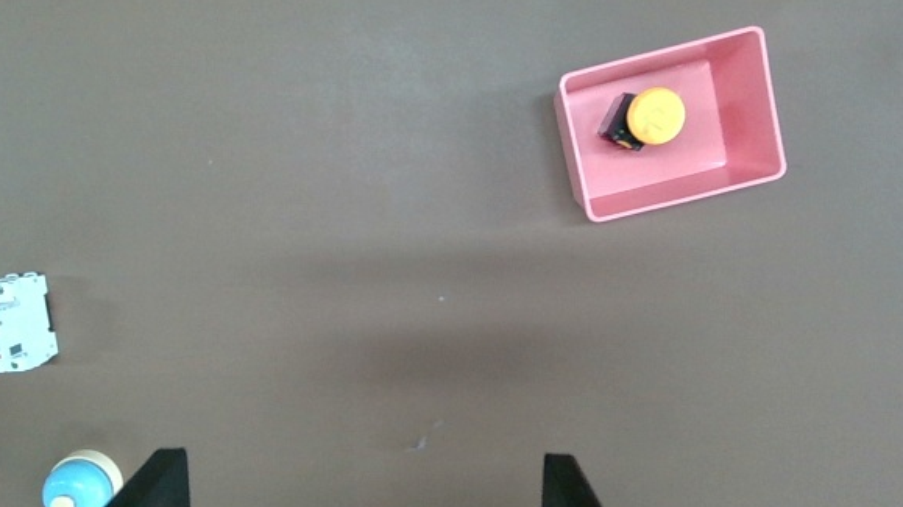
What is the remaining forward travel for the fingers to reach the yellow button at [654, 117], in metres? About 0.265m.
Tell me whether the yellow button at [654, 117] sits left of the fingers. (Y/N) N
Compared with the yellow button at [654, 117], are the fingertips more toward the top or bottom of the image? The fingertips are closer to the bottom edge than the yellow button at [654, 117].
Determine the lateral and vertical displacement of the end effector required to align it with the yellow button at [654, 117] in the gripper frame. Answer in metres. It's 0.181m right and 0.120m up.
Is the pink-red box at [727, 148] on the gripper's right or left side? It's right for the pink-red box at [727, 148].
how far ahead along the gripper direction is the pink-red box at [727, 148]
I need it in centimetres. About 34.0cm, forward only.
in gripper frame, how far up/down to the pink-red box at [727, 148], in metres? Move 0.103m up.
